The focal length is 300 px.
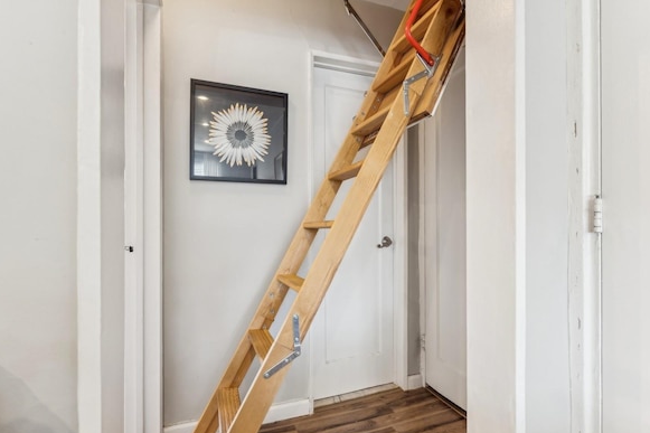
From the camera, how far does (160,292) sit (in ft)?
4.52

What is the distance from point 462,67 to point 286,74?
103 centimetres

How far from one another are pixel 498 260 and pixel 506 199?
0.17 meters

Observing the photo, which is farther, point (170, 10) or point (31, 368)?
point (170, 10)

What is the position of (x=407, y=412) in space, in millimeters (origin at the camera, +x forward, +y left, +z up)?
(1763, -476, -1135)

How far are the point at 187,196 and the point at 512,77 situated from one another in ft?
4.72

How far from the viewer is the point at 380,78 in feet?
4.52

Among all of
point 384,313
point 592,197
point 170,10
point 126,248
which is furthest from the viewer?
point 384,313

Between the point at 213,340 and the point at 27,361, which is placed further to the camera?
the point at 213,340

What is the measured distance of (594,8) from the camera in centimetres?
84

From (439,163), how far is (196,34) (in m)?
1.57

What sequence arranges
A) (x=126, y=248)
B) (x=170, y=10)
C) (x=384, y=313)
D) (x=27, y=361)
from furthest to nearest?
(x=384, y=313) → (x=170, y=10) → (x=126, y=248) → (x=27, y=361)

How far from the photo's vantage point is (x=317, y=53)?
1.79 metres

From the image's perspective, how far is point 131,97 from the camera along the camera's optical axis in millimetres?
1268

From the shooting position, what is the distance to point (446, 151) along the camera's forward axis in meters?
1.92

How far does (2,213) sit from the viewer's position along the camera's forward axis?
1.68ft

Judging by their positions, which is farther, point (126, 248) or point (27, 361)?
point (126, 248)

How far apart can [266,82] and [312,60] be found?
0.31 metres

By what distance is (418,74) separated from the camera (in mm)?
1112

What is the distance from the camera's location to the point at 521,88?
846 mm

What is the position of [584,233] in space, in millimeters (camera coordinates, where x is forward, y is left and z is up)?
(830, -688, -45)

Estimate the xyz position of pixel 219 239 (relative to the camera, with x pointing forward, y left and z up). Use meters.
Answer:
(1.61, 0.56, -0.13)

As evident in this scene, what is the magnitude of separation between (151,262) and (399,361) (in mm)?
1615
